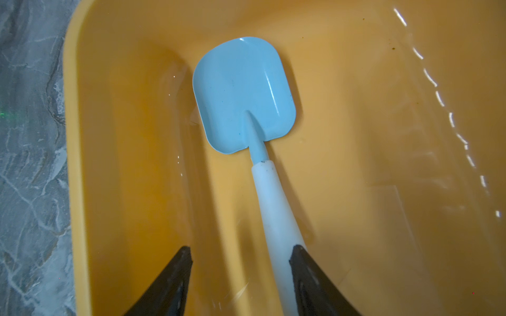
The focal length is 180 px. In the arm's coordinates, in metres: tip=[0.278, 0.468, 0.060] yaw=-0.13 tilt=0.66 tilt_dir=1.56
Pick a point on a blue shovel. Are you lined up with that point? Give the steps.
Blue shovel: at (241, 89)
Spot straight below the gripper: (251, 239)
Error right in the picture ≈ -0.008 m
Error up in the picture ≈ 0.111 m
Picture right, in the arm's axes = (cos(yaw), sin(yaw)) = (cos(-0.13), sin(-0.13)) = (0.992, -0.130)
Picture up, in the arm's axes = (-sin(yaw), cos(yaw)) = (0.130, 0.992)
Move = error right × picture right + error up × picture up = -0.008 × (0.992, -0.130) + 0.111 × (0.130, 0.992) = (0.006, 0.111) m
Target = tip + move = (0.278, 0.468) + (0.006, 0.111) = (0.284, 0.579) m
Length of the move = √(0.006² + 0.111²) = 0.111 m
Lined up (within 0.02 m)? 0.111 ≥ 0.02, so no
